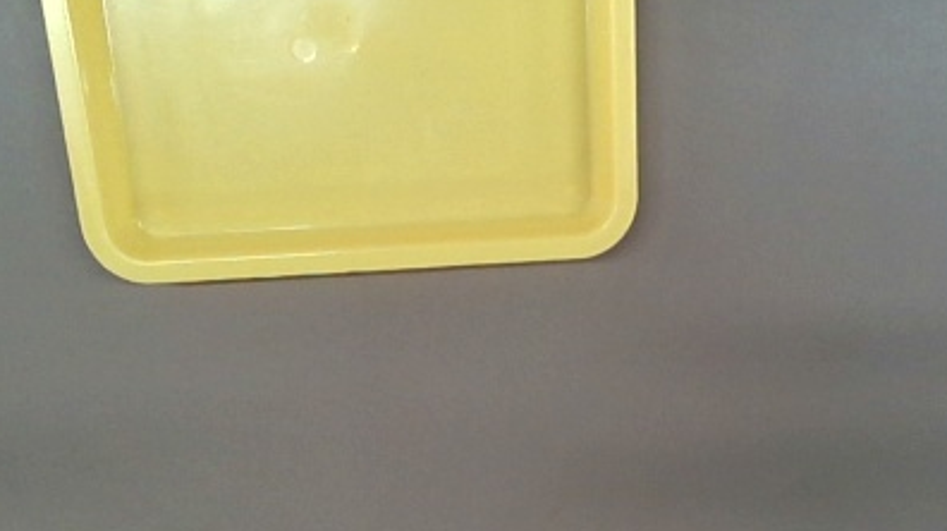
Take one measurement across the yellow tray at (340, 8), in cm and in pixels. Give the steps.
Physical size ≈ 34.0 cm
Opposite edges: (49, 40), (632, 21)
Apparent size = √((632 - 49)² + (40 - 21)²) = 583 px
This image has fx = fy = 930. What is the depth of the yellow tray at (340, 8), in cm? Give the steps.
Distance from the camera = focal length · physical size / apparent size = 930 · 34.0 / 583 = 54.2 cm
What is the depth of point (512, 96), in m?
0.574
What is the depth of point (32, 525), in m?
0.627
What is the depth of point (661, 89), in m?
0.577
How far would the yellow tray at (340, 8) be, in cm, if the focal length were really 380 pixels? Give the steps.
Distance from the camera = focal length · physical size / apparent size = 380 · 34.0 / 583 = 22.2 cm
